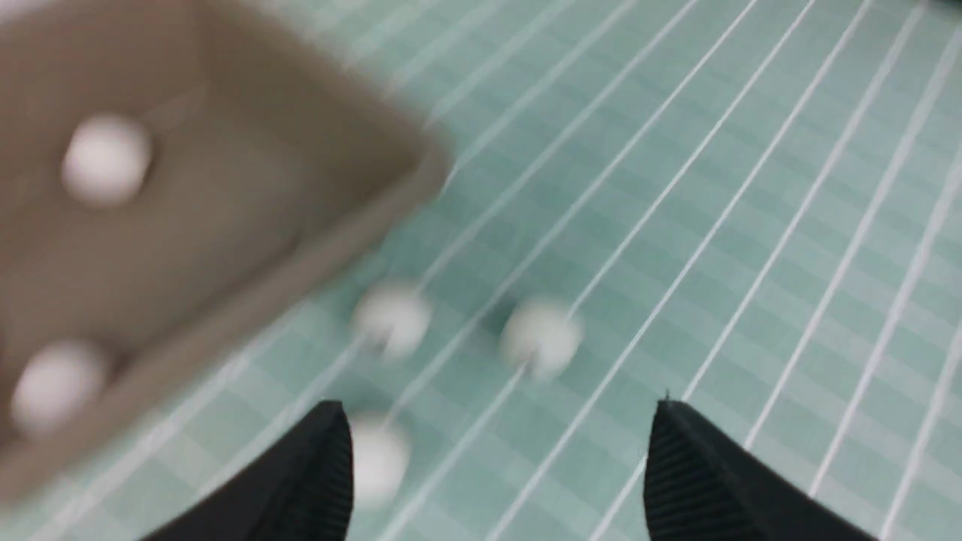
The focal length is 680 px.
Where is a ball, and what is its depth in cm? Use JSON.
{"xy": [108, 151], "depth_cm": 38.6}
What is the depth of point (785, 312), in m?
0.426
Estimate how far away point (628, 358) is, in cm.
39.1
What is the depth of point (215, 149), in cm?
42.9
